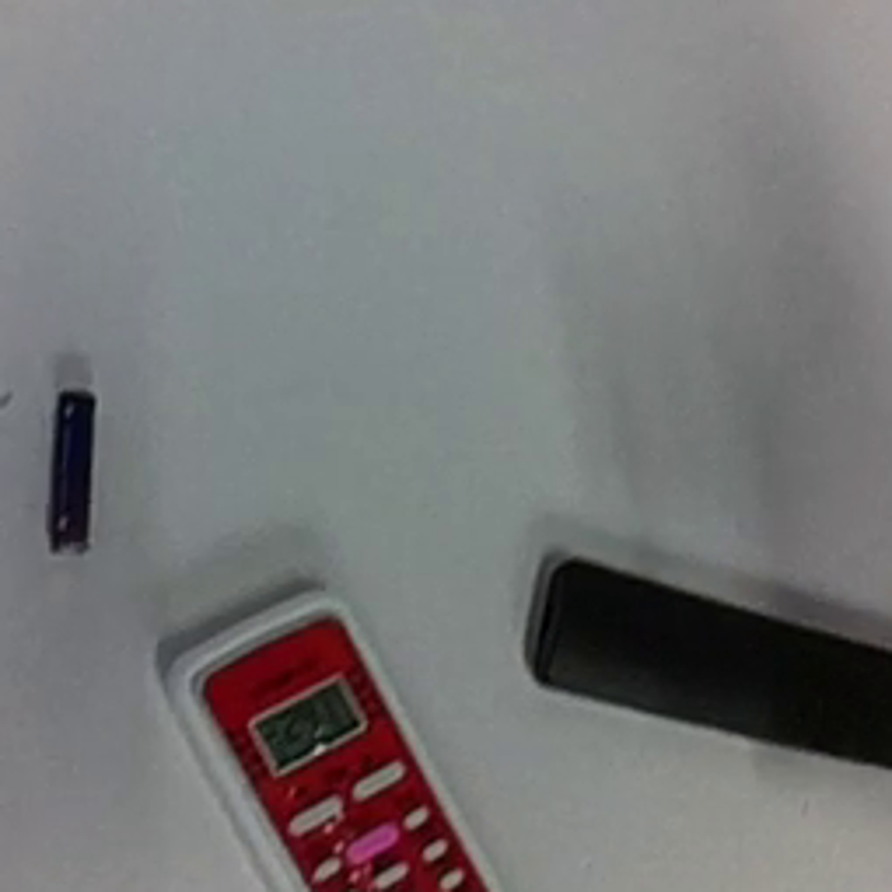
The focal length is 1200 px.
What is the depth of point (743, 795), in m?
0.35
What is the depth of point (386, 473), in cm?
34.5
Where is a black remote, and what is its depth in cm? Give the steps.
Location: (627, 641)
Opposite edges: (730, 730), (758, 618)
Span in the image = sqrt((758 - 730)**2 + (730 - 618)**2) = 115 px
True span ~ 3.5 cm
Depth = focal length * true span / span in the image = 1200 * 3.5 / 115 = 36.5 cm
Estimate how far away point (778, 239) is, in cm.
42.7
